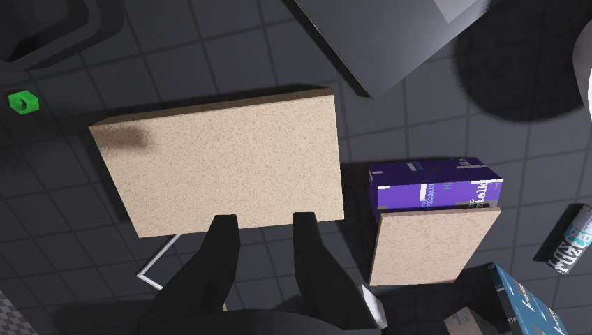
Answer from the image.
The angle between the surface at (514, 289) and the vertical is 14 degrees.
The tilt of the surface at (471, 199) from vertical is 90 degrees.
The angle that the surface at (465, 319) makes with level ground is 90 degrees.
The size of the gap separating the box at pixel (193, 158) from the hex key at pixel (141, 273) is 1.2 centimetres.
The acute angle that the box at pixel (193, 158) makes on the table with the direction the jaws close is 7 degrees.
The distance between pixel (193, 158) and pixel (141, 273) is 17.1 centimetres.
